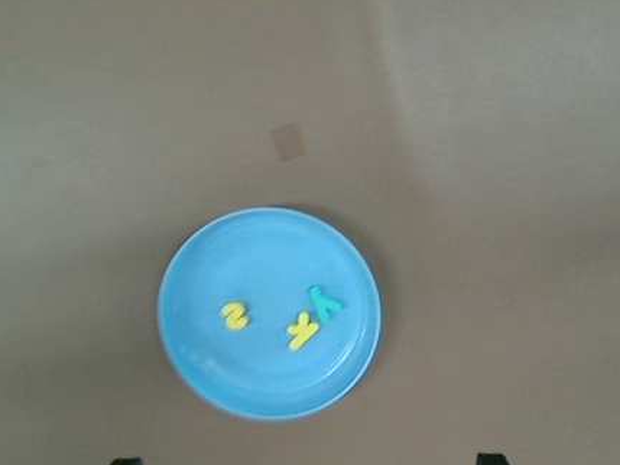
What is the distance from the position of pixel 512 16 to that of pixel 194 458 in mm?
505

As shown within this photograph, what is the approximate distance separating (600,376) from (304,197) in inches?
13.05

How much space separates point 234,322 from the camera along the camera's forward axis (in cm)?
51.8

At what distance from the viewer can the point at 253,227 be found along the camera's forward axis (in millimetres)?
504

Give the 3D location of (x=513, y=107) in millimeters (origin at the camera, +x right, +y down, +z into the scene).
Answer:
(178, -109, 481)

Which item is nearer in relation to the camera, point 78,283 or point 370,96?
point 370,96

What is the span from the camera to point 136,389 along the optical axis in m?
0.546

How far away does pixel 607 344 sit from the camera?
50.9 centimetres

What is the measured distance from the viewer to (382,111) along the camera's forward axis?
48.9 cm

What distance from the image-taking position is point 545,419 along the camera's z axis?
1.723 feet

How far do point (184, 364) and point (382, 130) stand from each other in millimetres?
276

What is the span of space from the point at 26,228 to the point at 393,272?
0.337 m

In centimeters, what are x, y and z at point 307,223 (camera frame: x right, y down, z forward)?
(-0.2, -0.8, 49.3)

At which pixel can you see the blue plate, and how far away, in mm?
[216, 364], 527 mm

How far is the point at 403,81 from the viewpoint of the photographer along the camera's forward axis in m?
0.483

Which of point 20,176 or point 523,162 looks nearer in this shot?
point 523,162

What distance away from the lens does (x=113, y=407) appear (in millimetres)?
551
